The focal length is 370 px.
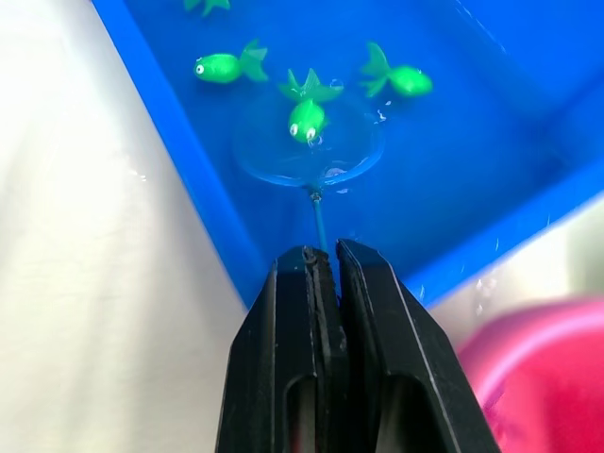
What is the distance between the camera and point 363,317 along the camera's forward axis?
0.212 ft

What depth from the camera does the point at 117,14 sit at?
14.8 cm

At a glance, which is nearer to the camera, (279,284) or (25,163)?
(279,284)

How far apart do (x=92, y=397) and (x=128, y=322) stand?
0.109 feet

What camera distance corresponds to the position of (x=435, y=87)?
0.619 feet

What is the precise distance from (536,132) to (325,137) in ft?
0.361

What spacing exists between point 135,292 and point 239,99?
0.104 m

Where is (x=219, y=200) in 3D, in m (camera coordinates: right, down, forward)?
(-0.025, -0.007, 0.110)

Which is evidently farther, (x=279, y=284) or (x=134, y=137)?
(x=134, y=137)

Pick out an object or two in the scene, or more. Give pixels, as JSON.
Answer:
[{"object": "net", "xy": [308, 155]}]

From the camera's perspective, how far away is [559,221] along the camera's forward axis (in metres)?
0.121

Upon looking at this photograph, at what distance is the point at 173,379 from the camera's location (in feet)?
0.527

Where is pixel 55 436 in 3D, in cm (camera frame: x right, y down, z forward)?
(-10.2, 8.7, 15.0)

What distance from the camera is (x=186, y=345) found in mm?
166

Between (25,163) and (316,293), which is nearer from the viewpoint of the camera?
(316,293)

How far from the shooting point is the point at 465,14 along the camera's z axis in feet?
0.698

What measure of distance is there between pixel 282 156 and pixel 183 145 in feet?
0.165

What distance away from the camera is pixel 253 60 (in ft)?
0.594
